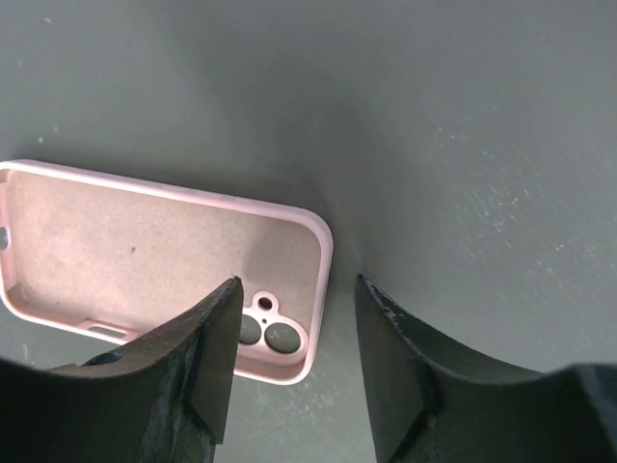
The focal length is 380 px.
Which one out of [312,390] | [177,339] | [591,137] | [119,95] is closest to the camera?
[177,339]

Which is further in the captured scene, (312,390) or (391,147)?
(312,390)

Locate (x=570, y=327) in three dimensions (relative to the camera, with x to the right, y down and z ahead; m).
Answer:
(0.098, 0.035, 0.140)

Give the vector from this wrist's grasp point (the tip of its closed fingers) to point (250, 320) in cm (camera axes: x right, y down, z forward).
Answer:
(-2.2, 1.8, 1.8)

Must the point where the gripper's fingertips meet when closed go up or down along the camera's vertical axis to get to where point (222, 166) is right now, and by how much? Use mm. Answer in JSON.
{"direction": "up", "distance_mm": 47}

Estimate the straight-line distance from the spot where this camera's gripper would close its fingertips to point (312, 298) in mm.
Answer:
12

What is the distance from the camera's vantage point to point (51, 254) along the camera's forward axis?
0.583ft

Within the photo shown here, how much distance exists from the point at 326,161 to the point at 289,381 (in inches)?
3.68

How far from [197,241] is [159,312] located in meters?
0.042

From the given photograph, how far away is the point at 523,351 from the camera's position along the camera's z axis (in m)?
0.146

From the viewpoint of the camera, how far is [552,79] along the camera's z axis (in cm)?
11.9

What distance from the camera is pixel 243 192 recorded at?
0.151 m

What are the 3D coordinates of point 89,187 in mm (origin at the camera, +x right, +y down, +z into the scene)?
(-95, -21, 163)

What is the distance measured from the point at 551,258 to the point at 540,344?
0.117 ft

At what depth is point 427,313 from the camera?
15.0 centimetres

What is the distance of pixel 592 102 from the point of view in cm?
11.8

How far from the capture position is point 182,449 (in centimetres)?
7.5

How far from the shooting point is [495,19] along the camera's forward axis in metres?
0.117

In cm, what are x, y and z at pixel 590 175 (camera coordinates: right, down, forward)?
(9.4, -2.0, 12.4)

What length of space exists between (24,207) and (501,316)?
21.2 cm

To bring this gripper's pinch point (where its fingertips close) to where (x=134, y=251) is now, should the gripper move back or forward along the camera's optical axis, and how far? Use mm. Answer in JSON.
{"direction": "forward", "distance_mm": 19}

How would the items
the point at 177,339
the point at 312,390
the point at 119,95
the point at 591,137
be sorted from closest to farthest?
the point at 177,339
the point at 591,137
the point at 119,95
the point at 312,390

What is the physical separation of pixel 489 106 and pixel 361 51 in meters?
0.047

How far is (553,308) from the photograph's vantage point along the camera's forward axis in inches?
5.48

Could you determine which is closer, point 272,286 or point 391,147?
point 391,147

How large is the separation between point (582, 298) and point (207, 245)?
146 mm

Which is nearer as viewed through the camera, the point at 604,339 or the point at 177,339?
the point at 177,339
